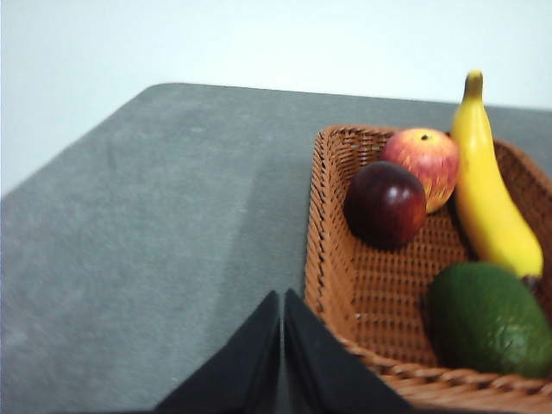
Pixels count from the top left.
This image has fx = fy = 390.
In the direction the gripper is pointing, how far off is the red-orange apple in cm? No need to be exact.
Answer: about 21 centimetres
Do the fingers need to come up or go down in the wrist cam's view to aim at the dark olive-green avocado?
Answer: down
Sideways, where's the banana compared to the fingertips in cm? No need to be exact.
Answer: right: 17 centimetres
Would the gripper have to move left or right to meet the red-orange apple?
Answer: right
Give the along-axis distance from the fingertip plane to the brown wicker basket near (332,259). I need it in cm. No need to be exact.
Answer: about 10 centimetres
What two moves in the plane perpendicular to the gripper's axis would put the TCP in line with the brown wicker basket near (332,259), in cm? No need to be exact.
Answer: right: 3 centimetres, then down: 4 centimetres
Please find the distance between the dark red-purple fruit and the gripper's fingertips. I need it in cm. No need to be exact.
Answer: about 19 centimetres
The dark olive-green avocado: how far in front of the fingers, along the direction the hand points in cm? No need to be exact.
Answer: about 7 centimetres
